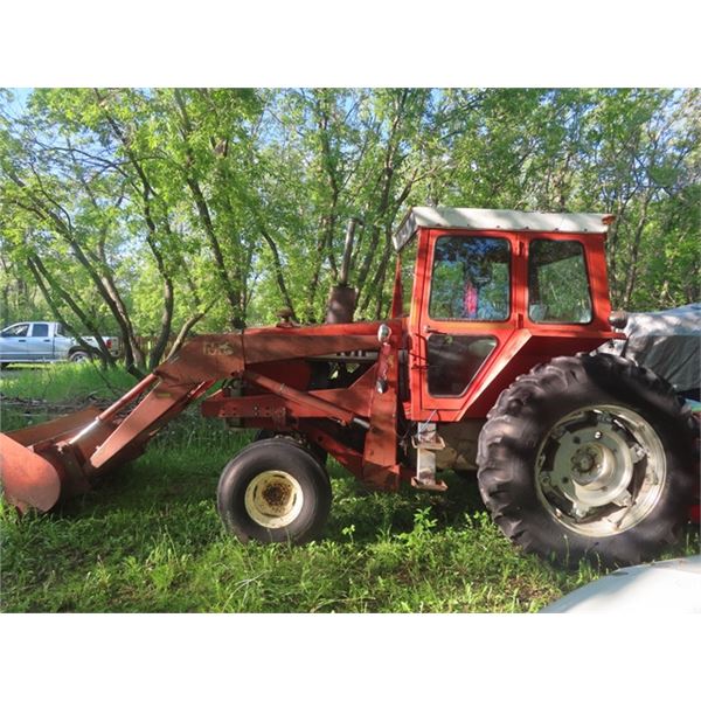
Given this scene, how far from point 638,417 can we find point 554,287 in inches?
39.5

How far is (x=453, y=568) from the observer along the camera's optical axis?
115 inches

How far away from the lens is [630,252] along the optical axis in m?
11.0

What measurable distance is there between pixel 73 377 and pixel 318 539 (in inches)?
260

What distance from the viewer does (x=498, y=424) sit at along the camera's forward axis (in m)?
2.92

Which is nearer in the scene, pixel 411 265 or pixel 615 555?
pixel 615 555

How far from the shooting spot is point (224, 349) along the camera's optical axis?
345 centimetres

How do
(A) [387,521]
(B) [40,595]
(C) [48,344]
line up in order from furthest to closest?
(C) [48,344]
(A) [387,521]
(B) [40,595]

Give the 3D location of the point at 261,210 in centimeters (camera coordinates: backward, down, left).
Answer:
(-699, -206, 132)

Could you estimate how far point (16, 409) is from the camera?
19.6 feet

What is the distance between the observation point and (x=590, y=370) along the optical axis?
2.95 meters

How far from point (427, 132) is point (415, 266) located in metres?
5.05

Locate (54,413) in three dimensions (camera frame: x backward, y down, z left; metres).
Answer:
(-5.86, 0.77, 3.66)

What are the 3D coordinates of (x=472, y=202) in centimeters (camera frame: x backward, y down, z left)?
(-751, -234, -193)

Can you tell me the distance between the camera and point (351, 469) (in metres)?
3.50

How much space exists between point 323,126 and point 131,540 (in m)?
6.31

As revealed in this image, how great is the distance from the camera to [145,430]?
136 inches

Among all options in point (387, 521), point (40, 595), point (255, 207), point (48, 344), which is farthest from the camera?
point (48, 344)

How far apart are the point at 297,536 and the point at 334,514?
52 cm

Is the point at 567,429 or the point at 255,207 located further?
the point at 255,207

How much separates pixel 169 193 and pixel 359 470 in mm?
4599

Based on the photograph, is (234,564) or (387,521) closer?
(234,564)

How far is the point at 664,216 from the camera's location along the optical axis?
1041cm
